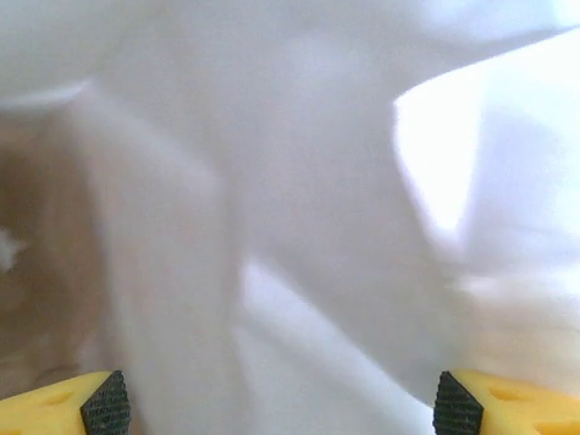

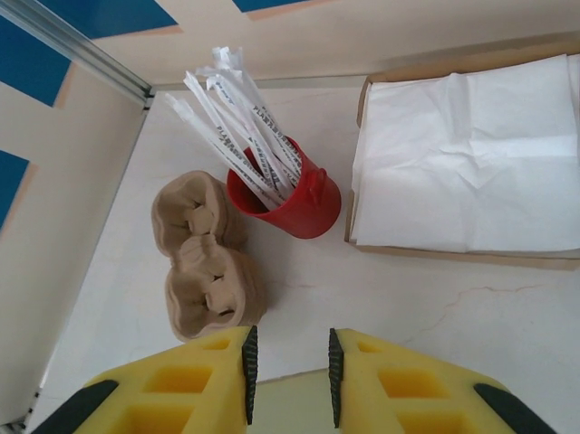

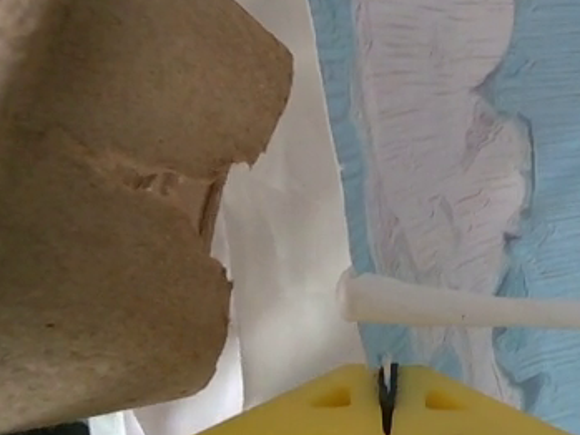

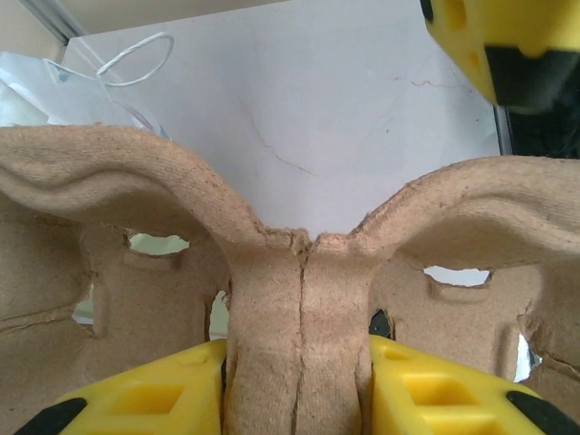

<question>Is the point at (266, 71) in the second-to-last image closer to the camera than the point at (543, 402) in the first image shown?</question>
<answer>no</answer>
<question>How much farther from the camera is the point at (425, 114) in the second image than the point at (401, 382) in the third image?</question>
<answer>299 mm</answer>
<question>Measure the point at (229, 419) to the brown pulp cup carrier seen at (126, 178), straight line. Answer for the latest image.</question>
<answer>51 mm</answer>
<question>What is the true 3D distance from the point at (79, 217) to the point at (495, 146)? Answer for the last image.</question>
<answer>460 mm</answer>
